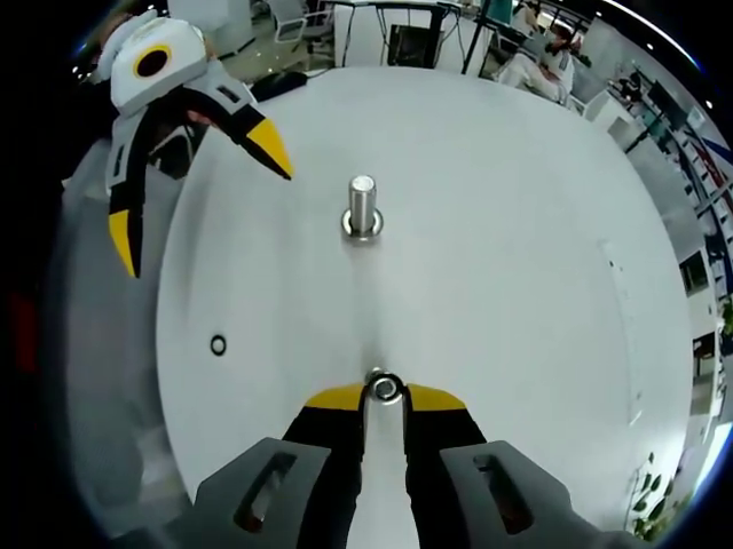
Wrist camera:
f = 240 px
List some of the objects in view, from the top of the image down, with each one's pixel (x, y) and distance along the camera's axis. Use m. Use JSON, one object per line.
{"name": "silver metal bolt", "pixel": [361, 221], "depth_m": 0.184}
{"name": "silver metal bolt", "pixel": [384, 389], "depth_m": 0.125}

